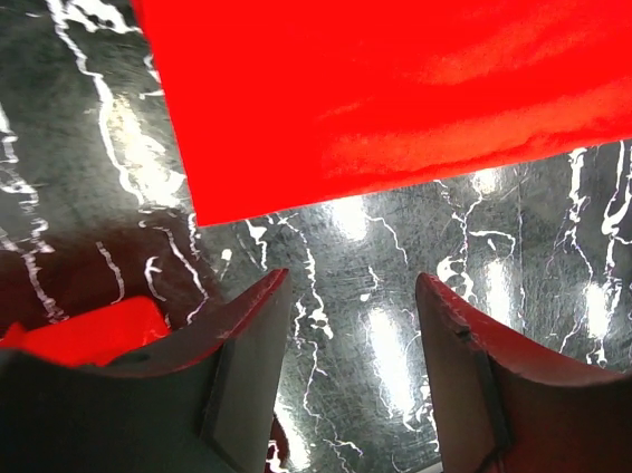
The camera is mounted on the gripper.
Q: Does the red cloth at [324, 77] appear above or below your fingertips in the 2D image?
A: Above.
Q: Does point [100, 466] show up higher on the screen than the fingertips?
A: No.
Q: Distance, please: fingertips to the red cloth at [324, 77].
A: About 10.8 centimetres.
